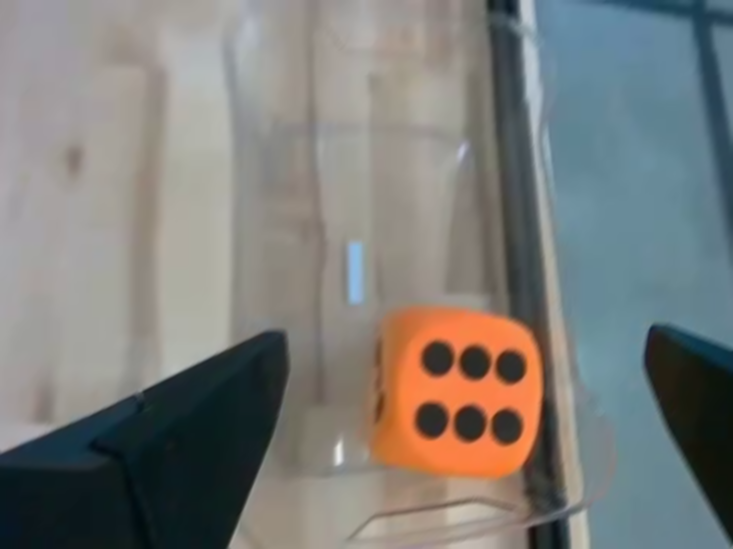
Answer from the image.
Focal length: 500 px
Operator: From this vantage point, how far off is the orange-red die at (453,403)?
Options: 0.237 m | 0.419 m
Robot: 0.237 m
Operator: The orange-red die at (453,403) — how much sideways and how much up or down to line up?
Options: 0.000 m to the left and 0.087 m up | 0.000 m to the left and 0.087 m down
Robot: 0.000 m to the left and 0.087 m down
